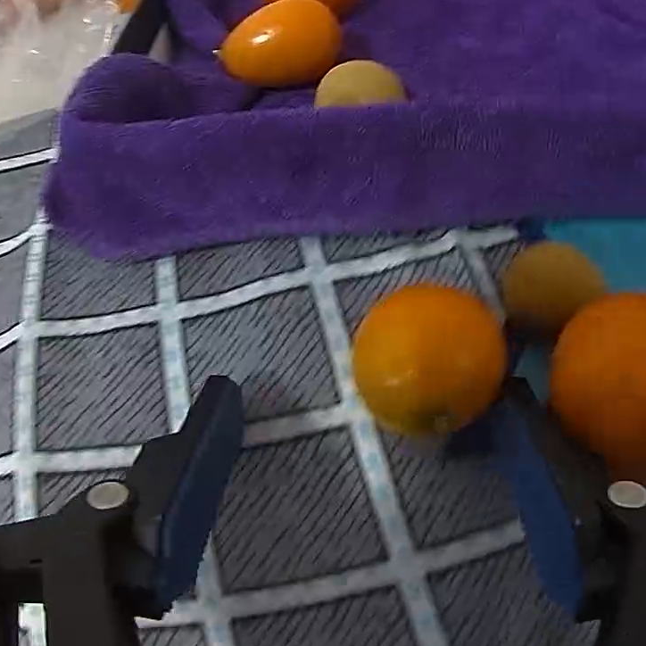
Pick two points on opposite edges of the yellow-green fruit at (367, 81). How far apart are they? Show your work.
True size ~ 2.4 cm
Edges: (319, 84), (400, 80)
Apparent size = sqrt((400 - 319)**2 + (84 - 80)**2) = 81 px
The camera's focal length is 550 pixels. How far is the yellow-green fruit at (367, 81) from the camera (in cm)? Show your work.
Distance = focal length * true size / apparent size = 550 * 2.4 / 81 = 16.3 cm
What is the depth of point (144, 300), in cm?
14.3
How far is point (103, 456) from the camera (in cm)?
11.5
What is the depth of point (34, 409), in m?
0.121
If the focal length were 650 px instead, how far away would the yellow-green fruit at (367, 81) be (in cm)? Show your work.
Distance = focal length * true size / apparent size = 650 * 2.4 / 81 = 19.3 cm
